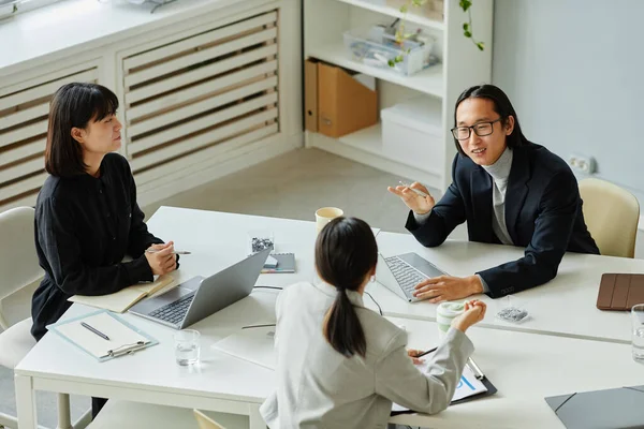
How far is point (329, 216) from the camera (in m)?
4.941
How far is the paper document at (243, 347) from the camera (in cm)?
424.4
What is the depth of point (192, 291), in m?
4.494
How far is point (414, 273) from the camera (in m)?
4.727
